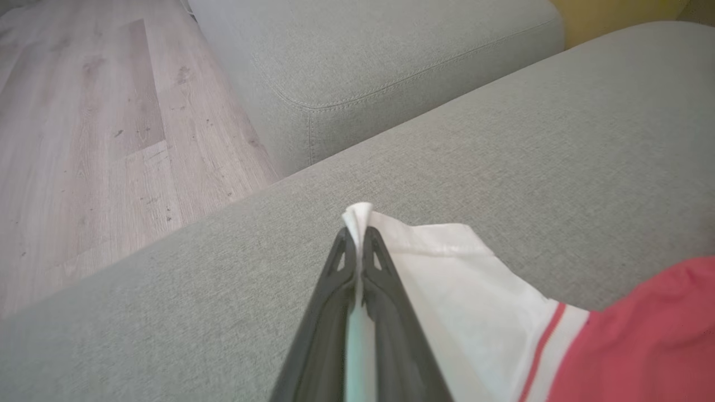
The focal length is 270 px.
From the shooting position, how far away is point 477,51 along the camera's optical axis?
39.8 centimetres

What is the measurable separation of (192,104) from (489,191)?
1.071 meters

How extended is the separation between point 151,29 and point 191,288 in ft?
5.899

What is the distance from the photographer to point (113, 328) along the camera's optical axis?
0.177 m

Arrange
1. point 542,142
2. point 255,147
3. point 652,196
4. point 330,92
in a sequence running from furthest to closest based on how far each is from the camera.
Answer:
point 255,147 > point 330,92 > point 542,142 > point 652,196

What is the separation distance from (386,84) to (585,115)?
0.225 metres

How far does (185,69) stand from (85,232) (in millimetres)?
753

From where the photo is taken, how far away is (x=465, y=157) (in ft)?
0.734

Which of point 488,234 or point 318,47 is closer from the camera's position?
point 488,234

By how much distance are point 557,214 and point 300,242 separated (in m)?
0.177

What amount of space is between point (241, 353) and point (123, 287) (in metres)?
0.123

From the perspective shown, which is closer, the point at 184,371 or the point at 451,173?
the point at 184,371

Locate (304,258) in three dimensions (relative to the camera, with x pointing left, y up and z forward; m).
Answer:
(0.036, -0.031, 0.185)

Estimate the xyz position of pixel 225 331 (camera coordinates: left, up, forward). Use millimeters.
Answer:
(80, -72, 163)

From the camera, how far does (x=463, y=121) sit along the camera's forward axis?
0.850 ft

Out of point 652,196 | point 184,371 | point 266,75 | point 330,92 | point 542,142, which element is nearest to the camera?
point 184,371

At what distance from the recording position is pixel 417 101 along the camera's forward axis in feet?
1.267

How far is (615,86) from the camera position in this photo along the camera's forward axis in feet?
0.854

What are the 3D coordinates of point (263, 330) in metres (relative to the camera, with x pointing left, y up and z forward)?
(0.055, -0.070, 0.160)

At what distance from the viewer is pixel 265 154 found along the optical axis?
2.548ft

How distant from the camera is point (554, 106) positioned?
25.0 cm

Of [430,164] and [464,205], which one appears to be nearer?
[464,205]

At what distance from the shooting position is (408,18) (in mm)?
405
